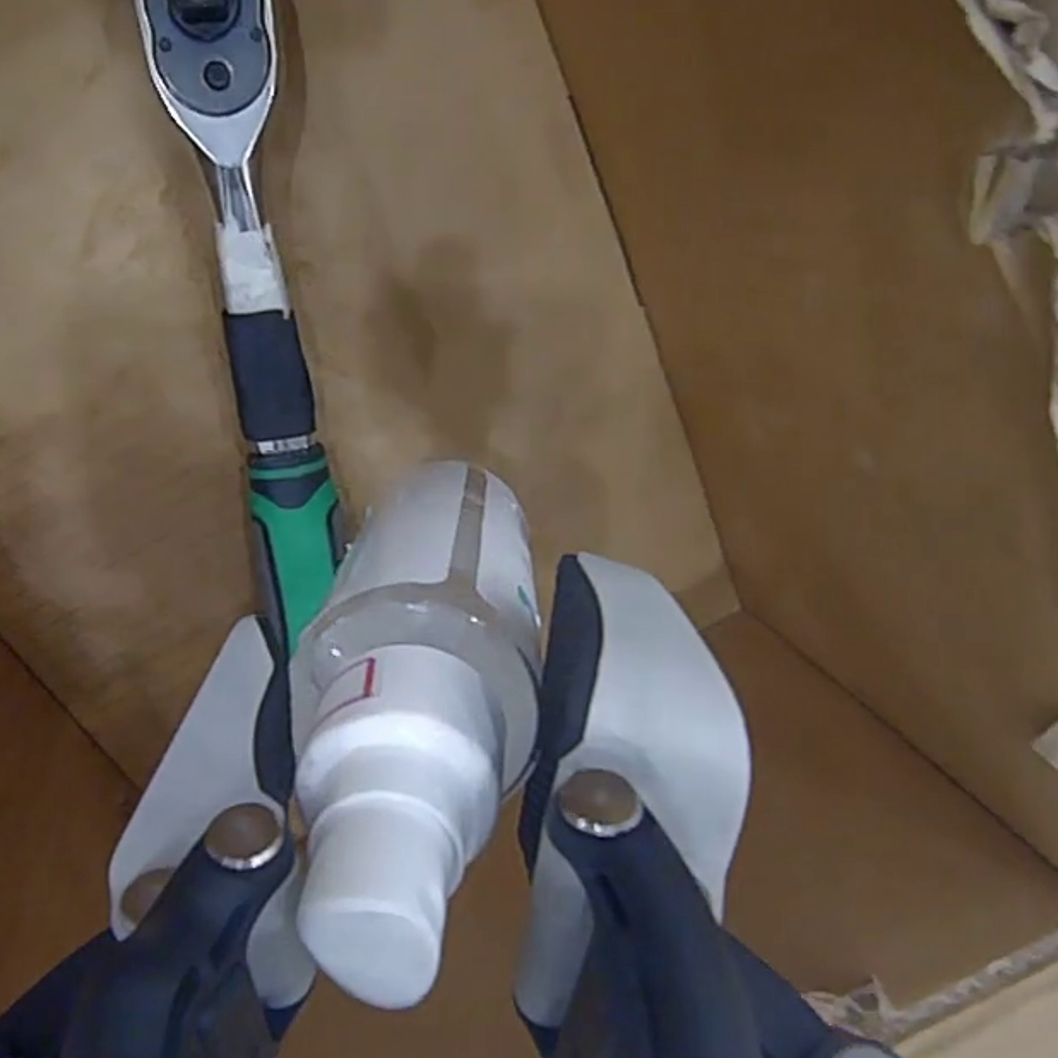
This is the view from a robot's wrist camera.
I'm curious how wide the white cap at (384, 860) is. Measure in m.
The white cap at (384, 860): about 0.014 m.
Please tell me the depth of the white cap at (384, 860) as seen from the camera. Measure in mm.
84 mm.
